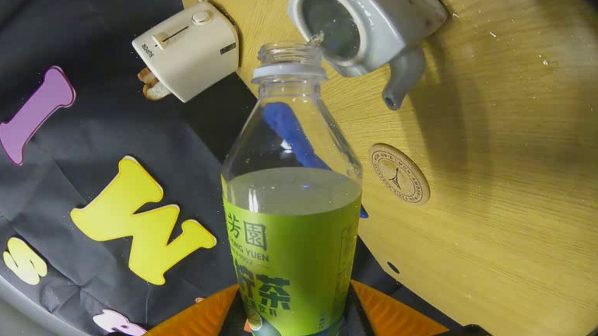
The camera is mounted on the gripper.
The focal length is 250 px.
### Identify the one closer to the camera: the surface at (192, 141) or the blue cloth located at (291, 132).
blue cloth located at (291, 132)

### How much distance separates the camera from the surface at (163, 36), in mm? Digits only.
267

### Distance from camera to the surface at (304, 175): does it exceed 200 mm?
nope

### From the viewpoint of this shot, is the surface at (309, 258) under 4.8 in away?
yep

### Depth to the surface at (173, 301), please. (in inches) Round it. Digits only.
23

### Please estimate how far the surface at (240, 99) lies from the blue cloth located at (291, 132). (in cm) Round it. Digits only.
50

